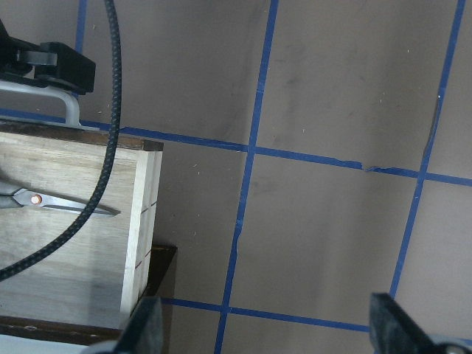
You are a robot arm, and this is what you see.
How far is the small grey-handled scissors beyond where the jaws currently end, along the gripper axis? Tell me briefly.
Around 19.1cm forward.
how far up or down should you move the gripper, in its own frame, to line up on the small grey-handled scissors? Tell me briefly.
Around 2.0cm up, I think.
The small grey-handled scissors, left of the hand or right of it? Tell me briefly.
Pretty sure it's left.
